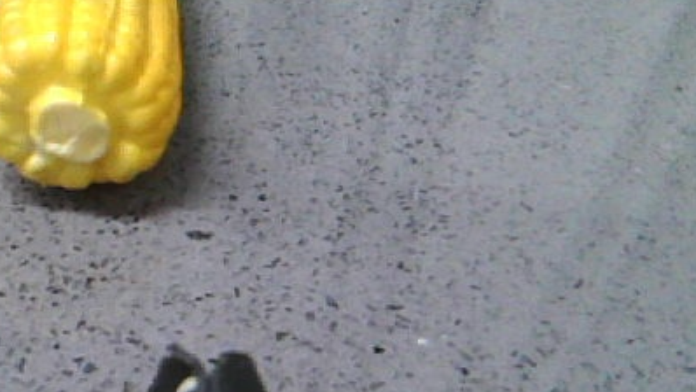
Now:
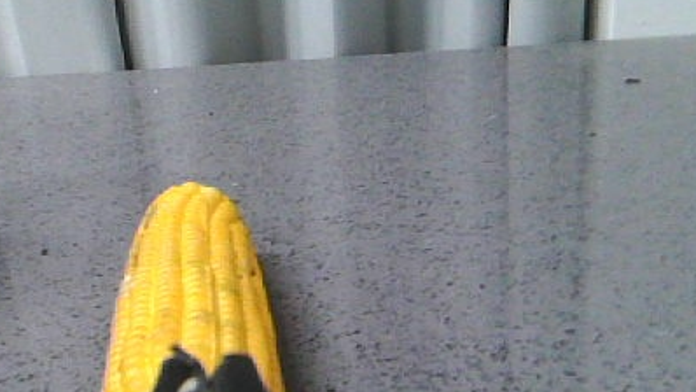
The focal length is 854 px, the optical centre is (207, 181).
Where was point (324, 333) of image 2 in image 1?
[226, 41]
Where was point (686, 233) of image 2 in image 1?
[606, 2]
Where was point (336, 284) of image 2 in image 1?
out of view
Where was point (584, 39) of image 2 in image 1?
out of view
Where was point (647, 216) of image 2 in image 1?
out of view
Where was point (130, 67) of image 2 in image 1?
out of view
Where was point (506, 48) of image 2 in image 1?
out of view
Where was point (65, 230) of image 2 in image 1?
out of view
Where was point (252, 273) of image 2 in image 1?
out of view
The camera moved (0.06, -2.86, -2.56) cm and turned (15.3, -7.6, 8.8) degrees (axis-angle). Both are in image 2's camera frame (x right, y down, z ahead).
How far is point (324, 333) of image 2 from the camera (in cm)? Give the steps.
Match in image 1: (226, 41)
Lens distortion: small
Corrected for the turn = (226, 41) rotated by (-15.3, 7.6, -8.8) degrees = (336, 260)
Parallax in y = 260 - 333 = -73 px
Pixels from centre = 260 - 181 = 79 px
Depth = (focal length × move down - pixels from centre × move ahead) / parallax = (854 × (-2.86) - 79 × (-2.56)) / (-73) = (-2442.44 - (-202.24)) / (-73) = -2240.2 / (-73) = 30.7 cm
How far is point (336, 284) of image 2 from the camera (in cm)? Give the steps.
Match in image 1: out of view, so can't triangulate
Depth by eye ≈ 34.1 cm
